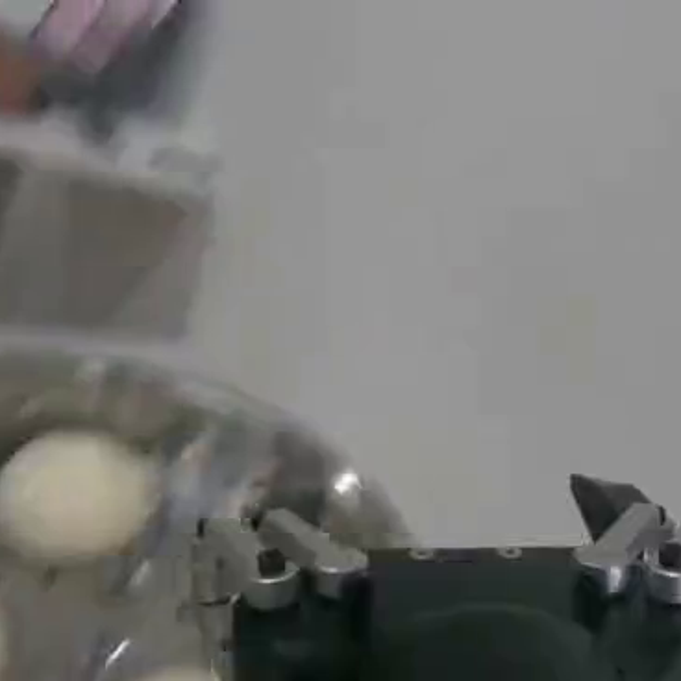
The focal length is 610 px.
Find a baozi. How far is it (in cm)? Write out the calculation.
Position in the image: (73, 496)
Edges: (74, 432), (74, 561)
Size in the image = 561 - 432 = 129 px
Actual size ≈ 6.6 cm
Depth = focal length · actual size / size in the image = 610 · 6.6 / 129 = 31.2 cm
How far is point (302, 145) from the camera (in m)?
0.737
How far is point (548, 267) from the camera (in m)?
0.528
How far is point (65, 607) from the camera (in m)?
0.288
